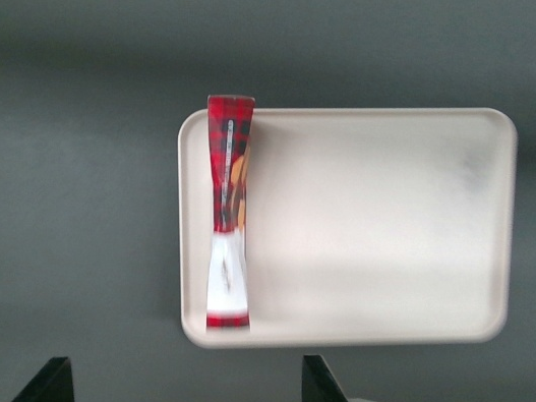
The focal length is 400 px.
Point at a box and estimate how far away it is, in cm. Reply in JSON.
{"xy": [228, 213], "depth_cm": 34.8}
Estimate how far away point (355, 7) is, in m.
0.434
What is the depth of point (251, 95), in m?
0.441
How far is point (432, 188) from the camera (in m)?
0.452
